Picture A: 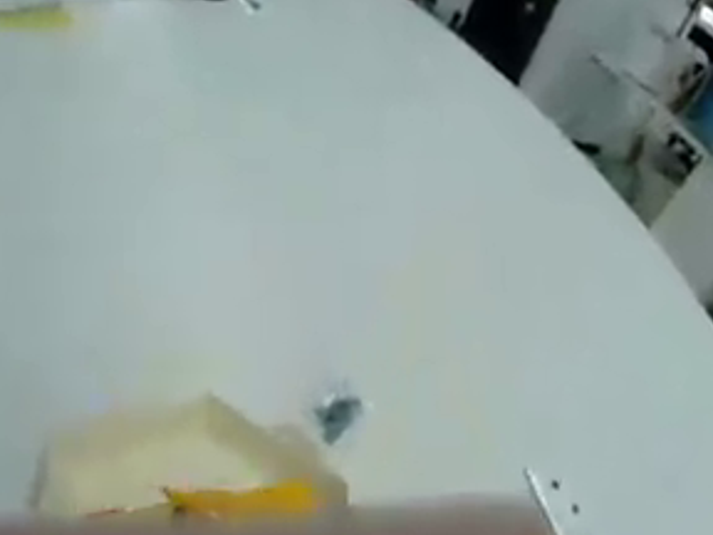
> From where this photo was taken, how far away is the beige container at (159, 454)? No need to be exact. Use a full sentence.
The z-distance from the camera to the beige container at (159, 454) is 12 in.
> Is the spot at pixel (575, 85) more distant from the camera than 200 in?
Nope
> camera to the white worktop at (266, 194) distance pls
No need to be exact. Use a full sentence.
From the lens, the white worktop at (266, 194) is about 22 in away.
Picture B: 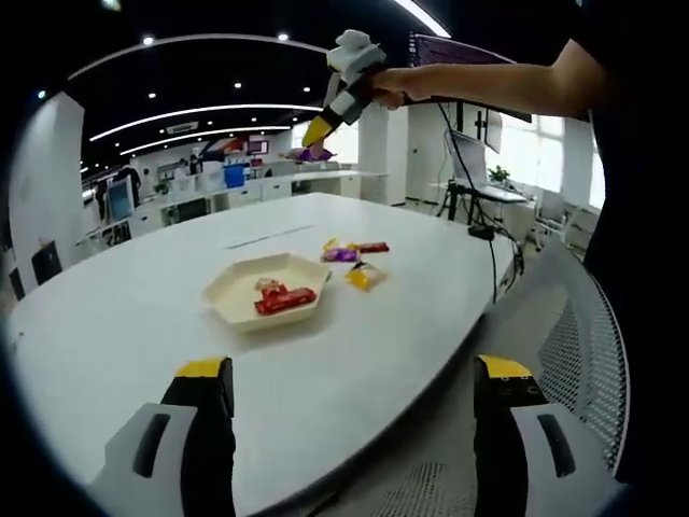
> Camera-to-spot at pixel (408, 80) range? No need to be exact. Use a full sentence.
The distance from the camera to the spot at pixel (408, 80) is 9 in.
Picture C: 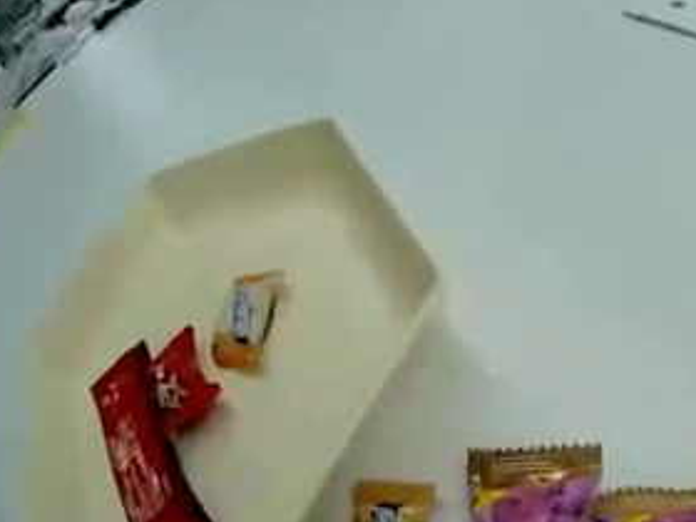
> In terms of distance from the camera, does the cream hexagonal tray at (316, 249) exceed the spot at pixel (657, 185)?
Yep
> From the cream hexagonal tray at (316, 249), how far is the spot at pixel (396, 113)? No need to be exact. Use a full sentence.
A string stretched from the cream hexagonal tray at (316, 249) to the spot at pixel (396, 113) would measure 4 in.
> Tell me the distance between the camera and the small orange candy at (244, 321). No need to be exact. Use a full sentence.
The small orange candy at (244, 321) lies at roughly 8 in from the camera.
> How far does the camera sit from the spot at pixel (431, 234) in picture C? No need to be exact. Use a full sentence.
Along the camera's viewing axis, the spot at pixel (431, 234) in picture C is 8 in out.
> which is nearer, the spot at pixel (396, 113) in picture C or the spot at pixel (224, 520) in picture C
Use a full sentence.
Between the spot at pixel (396, 113) in picture C and the spot at pixel (224, 520) in picture C, the one closer to the camera is the spot at pixel (224, 520) in picture C.
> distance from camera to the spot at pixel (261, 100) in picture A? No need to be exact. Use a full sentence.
By my estimate, the spot at pixel (261, 100) in picture A is 27 in from the camera.
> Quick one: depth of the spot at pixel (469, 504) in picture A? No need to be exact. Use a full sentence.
Relative to the camera, the spot at pixel (469, 504) in picture A sits at a depth of 15 in.
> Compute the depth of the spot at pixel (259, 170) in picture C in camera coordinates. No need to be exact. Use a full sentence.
From where the picture was taken, the spot at pixel (259, 170) in picture C is about 10 in away.
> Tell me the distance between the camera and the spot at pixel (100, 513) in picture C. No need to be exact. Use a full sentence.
By my estimate, the spot at pixel (100, 513) in picture C is 7 in from the camera.
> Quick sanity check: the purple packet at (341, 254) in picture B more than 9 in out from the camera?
Yep
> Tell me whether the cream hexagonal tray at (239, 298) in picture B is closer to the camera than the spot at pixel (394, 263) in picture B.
Yep
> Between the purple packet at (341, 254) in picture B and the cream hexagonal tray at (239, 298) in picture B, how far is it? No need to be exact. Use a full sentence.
The Euclidean distance from the cream hexagonal tray at (239, 298) in picture B to the purple packet at (341, 254) in picture B measures 9 in.
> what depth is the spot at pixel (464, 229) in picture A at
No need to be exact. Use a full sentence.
The estimated depth of the spot at pixel (464, 229) in picture A from the camera is 25 in.
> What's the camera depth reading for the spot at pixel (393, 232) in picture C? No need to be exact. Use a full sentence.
The range from the camera to the spot at pixel (393, 232) in picture C is 7 in.
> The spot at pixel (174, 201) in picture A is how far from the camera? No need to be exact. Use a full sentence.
The camera is separated from the spot at pixel (174, 201) in picture A by 19 in.
